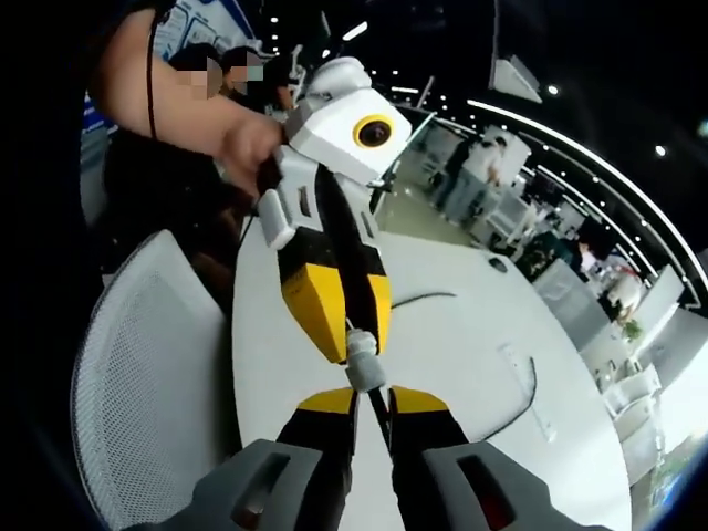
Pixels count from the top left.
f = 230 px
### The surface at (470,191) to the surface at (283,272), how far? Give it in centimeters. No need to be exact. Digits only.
358

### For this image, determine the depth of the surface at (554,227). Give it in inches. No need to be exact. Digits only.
107

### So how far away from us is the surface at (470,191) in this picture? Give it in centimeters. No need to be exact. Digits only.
307

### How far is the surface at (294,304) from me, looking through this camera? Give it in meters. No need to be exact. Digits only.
0.11

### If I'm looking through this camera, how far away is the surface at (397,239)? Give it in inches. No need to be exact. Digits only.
28

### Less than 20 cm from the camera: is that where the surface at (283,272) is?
Yes

